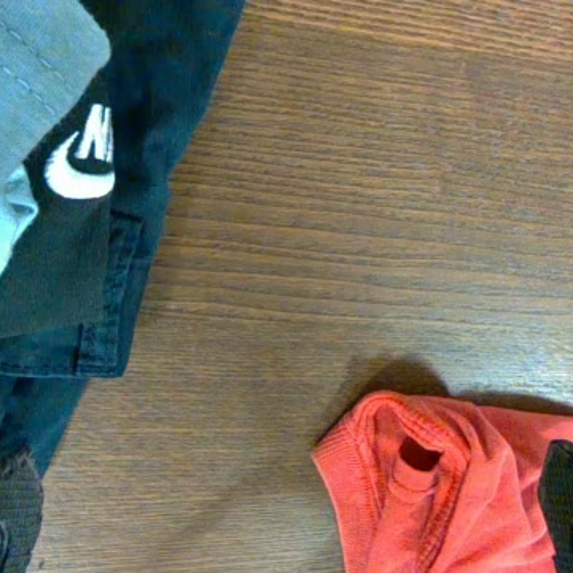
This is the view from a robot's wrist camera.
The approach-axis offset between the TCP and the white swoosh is 5.7 cm.
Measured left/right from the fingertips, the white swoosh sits 5.4 cm to the left.
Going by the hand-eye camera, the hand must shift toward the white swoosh up.
